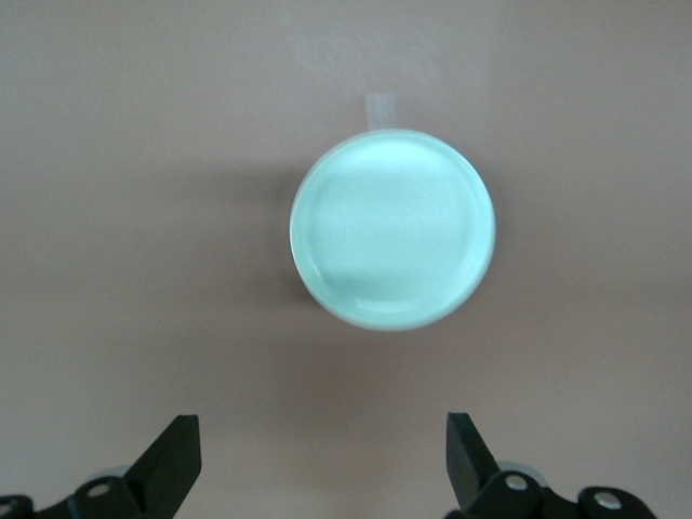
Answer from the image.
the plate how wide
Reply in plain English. My estimate is 7.5 inches.
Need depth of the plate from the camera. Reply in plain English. Roughly 15.6 inches from the viewpoint.
